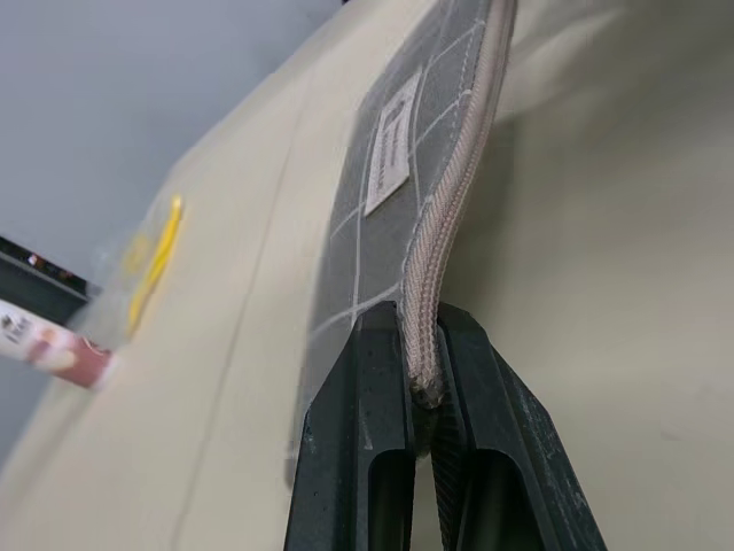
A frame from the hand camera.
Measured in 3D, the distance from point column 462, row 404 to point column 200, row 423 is 237 mm.
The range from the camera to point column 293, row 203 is 356 mm.
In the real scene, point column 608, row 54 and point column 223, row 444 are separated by 261 mm, point to point.
